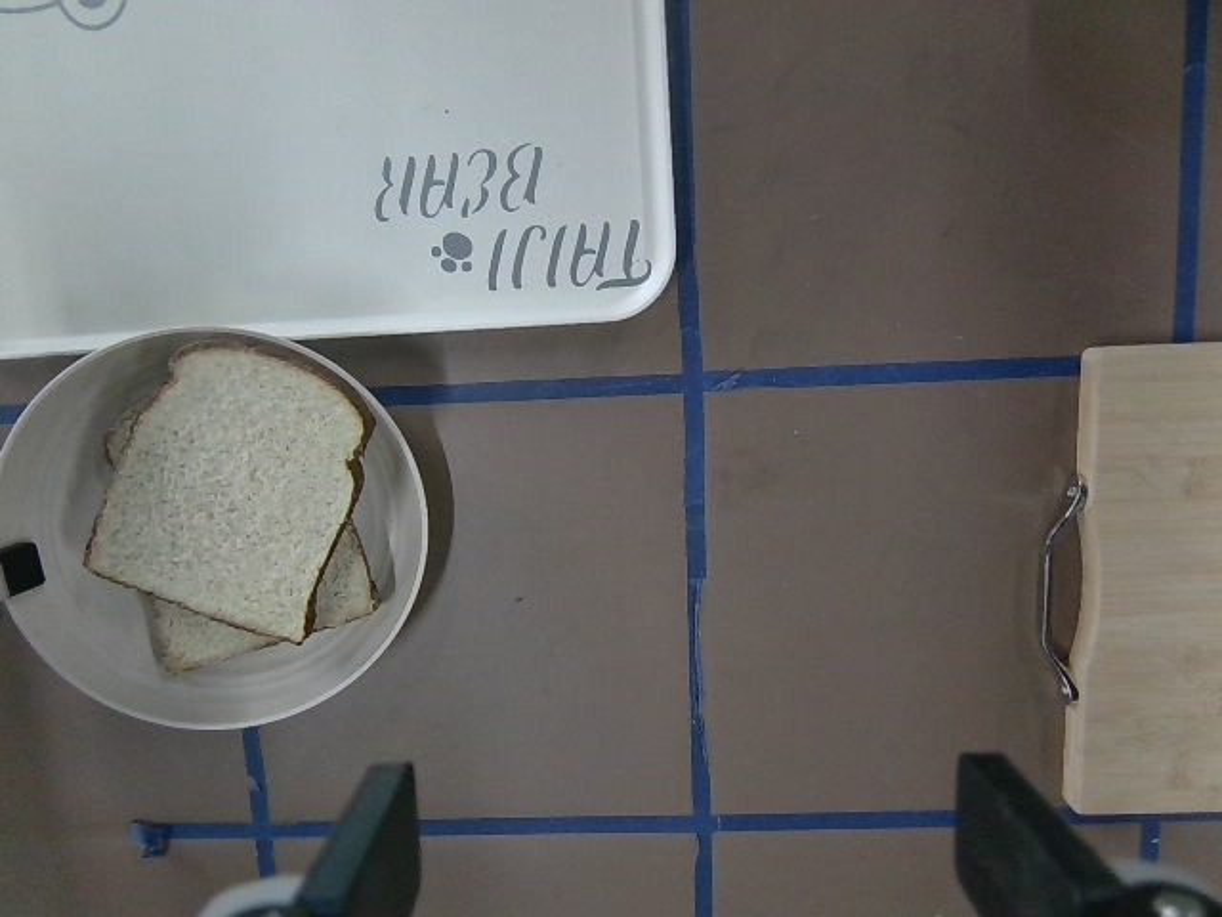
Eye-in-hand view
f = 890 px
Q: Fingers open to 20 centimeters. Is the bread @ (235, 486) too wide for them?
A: no
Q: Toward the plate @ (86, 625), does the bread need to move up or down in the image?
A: down
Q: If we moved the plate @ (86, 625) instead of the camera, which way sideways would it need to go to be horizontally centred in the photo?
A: right
